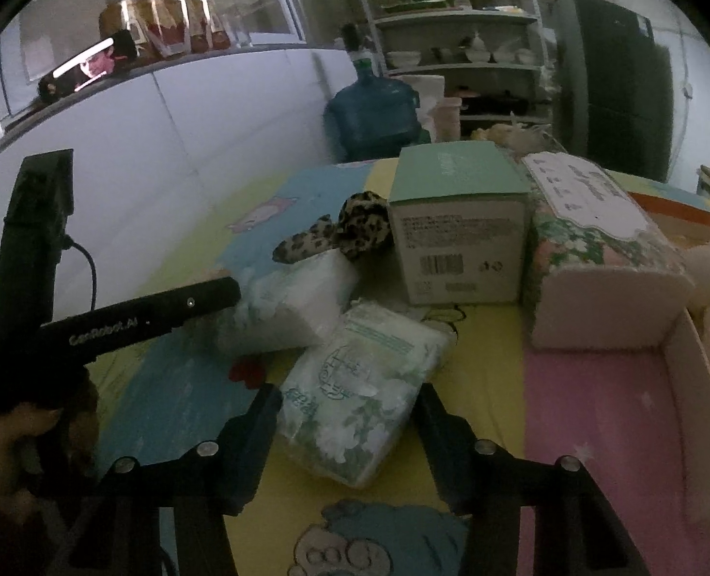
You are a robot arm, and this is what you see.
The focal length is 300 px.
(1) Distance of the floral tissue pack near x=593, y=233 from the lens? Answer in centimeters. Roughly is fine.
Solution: 9
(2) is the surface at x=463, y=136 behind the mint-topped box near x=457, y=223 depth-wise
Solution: Yes
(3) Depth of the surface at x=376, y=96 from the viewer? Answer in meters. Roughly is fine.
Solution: 0.75
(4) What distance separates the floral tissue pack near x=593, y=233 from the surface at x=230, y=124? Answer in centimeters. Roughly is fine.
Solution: 55
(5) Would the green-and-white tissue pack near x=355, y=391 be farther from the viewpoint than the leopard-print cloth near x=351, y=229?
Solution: No
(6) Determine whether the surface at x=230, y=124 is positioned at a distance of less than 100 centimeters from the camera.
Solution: Yes
